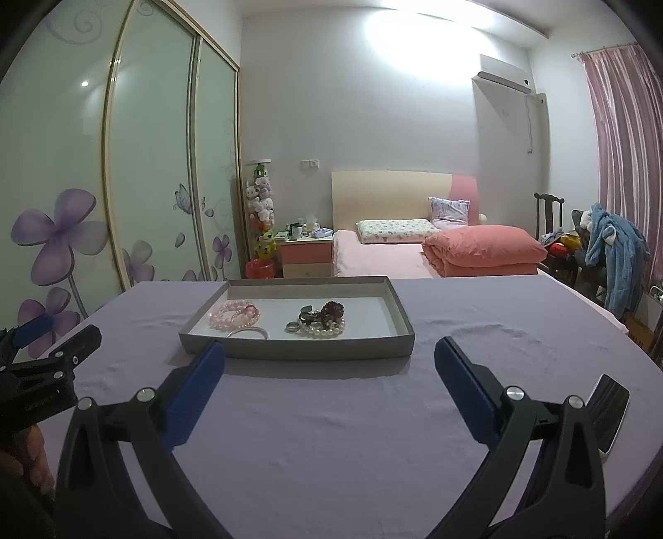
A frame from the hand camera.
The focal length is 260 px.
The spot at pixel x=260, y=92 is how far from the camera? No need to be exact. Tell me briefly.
I'd say 1.9 meters.

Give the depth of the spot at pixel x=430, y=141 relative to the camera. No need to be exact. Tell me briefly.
2.1 meters from the camera.

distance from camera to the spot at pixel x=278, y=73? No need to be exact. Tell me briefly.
1.9 meters, roughly.

